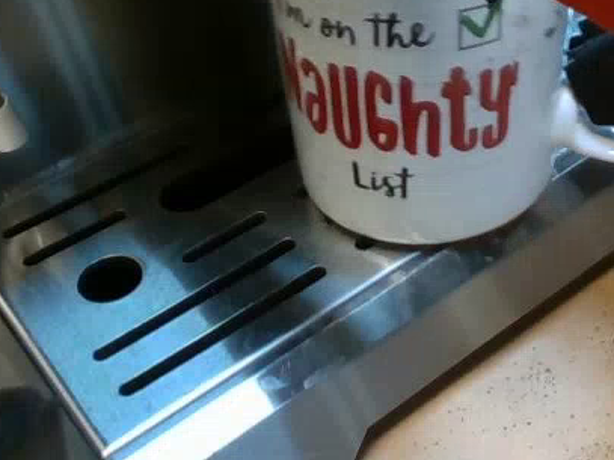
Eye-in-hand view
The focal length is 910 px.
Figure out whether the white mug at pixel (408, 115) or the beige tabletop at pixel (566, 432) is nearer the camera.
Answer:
the white mug
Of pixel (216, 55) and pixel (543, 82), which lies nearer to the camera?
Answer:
pixel (543, 82)
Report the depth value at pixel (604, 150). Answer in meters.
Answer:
0.249 m
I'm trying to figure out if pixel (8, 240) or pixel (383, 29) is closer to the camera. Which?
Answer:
pixel (383, 29)
